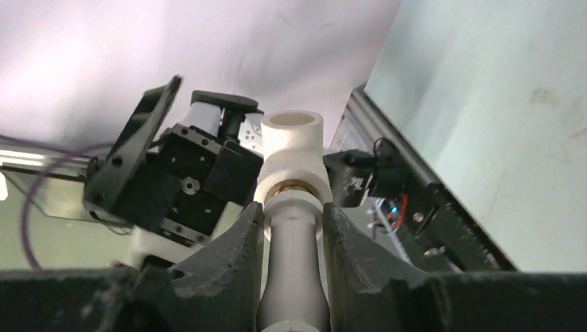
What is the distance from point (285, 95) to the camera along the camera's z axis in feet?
2.65

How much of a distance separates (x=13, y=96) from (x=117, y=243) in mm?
537

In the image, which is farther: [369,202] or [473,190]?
[369,202]

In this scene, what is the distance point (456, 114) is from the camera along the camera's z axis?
1.645 ft

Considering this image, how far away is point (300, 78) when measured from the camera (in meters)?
0.79

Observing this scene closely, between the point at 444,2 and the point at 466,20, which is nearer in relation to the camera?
the point at 466,20

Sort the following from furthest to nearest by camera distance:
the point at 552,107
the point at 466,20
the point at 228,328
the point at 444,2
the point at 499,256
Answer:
1. the point at 444,2
2. the point at 466,20
3. the point at 499,256
4. the point at 552,107
5. the point at 228,328

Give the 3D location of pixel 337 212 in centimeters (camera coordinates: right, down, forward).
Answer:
(1.6, 1.7, 12.5)

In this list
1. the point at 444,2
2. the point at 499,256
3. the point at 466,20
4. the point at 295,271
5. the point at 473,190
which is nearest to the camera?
the point at 295,271

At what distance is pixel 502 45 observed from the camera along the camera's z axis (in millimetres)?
441

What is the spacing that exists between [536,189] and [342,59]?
0.51m

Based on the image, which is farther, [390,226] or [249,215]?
[390,226]

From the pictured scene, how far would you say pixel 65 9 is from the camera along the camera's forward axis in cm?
62.8

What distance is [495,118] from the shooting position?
0.44m

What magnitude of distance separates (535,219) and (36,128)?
0.91 meters

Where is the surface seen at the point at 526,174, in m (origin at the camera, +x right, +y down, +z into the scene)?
(0.262, 0.010, 0.385)

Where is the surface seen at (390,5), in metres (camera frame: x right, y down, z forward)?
(0.204, -0.341, 0.728)

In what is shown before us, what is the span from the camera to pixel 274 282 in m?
0.10

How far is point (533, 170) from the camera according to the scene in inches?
14.86

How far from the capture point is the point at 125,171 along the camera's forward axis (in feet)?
0.83

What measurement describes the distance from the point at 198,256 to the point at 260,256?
0.03 meters

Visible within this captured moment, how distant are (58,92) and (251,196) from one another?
62.5cm

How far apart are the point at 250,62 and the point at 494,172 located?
0.52 m
